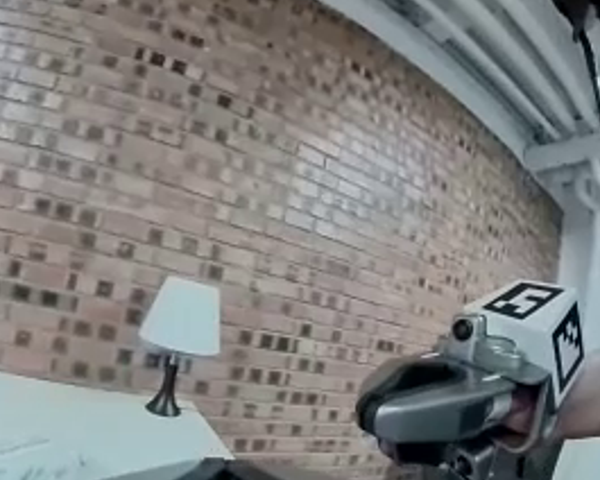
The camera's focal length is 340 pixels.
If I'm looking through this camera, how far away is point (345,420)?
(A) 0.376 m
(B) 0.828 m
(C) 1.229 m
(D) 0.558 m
(C) 1.229 m

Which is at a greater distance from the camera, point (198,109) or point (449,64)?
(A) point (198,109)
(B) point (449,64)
(B) point (449,64)

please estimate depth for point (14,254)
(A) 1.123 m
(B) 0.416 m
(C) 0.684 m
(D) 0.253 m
(C) 0.684 m

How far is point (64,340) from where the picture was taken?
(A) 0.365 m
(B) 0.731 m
(B) 0.731 m

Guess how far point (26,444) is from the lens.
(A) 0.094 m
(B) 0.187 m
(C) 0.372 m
(C) 0.372 m

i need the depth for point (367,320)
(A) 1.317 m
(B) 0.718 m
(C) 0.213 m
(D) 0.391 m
(A) 1.317 m

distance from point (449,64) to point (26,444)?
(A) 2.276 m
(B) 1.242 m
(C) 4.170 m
(A) 2.276 m

